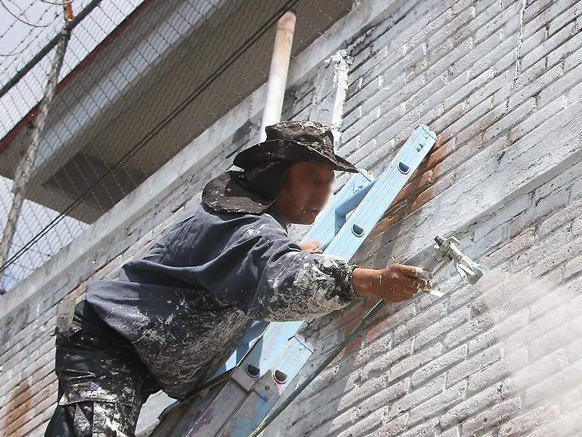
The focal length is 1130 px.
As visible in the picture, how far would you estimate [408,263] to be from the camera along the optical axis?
461cm

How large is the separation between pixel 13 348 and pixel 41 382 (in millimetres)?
683

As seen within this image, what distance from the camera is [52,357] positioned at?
6.71m

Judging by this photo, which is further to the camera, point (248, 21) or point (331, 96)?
point (248, 21)

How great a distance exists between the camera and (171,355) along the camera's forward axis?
11.5ft

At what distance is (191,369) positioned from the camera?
3.63m

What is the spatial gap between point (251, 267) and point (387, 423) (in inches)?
54.0

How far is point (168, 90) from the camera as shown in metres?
8.31

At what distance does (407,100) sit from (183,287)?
2020mm

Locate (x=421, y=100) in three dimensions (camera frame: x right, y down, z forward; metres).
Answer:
(0.59, -0.53, 5.06)

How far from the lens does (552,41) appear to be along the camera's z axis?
448cm

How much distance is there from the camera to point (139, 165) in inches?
348

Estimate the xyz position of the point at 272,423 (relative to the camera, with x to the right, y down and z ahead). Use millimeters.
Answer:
(-79, 874, 4798)

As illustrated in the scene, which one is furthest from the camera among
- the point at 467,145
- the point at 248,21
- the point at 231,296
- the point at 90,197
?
the point at 90,197

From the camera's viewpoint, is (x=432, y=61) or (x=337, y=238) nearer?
(x=337, y=238)

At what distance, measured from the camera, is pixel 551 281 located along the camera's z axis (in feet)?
12.8

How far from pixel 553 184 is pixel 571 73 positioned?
0.48 metres

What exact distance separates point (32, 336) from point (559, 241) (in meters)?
4.16

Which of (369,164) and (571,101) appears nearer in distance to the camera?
(571,101)

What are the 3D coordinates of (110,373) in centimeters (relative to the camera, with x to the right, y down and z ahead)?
(-57, 49, 354)

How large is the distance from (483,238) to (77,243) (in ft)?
11.8

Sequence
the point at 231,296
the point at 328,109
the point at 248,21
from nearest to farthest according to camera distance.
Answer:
the point at 231,296, the point at 328,109, the point at 248,21

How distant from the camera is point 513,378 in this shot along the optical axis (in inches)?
150
